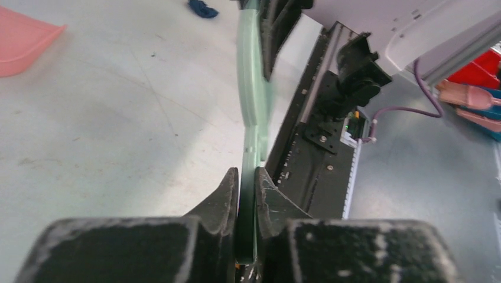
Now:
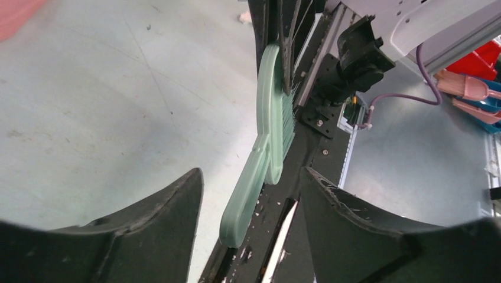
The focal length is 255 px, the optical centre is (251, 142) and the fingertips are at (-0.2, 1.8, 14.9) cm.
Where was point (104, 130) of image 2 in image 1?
[111, 154]
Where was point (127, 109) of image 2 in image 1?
[134, 133]
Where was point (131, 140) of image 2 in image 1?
[138, 163]
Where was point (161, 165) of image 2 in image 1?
[167, 187]
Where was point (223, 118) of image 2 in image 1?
[226, 138]
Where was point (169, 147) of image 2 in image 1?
[175, 168]
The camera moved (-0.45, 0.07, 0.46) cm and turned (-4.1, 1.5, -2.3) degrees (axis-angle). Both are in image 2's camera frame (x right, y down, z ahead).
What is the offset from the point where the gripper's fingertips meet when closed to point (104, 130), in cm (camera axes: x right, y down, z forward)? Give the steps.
In image 1: (111, 154)
Lens distortion: small
Without the rotation = (111, 154) rotated by (4.1, -1.5, 2.3) degrees = (102, 130)
Shift in x = 102 - 104 = -2 px, too small to triangulate
Depth by eye ≈ 32.4 cm
Right of the camera ≈ -18.9 cm
Down from the camera ≈ -1.5 cm
Offset = (right, down, depth) - fingertips = (-18.9, -1.5, 32.4) - (-0.2, 1.8, 14.9) = (-18.7, -3.3, 17.5) cm
Between the fingers? no
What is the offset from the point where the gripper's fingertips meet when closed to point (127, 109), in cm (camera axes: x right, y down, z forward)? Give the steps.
In image 1: (134, 133)
Lens distortion: small
Without the rotation = (134, 133) rotated by (4.1, -1.5, 2.3) degrees = (126, 110)
Shift in x = 126 - 127 = -1 px, too small to triangulate
Depth by eye ≈ 34.6 cm
Right of the camera ≈ -17.0 cm
Down from the camera ≈ -4.5 cm
Offset = (right, down, depth) - fingertips = (-17.0, -4.5, 34.6) - (-0.2, 1.8, 14.9) = (-16.8, -6.3, 19.7) cm
Between the fingers? no
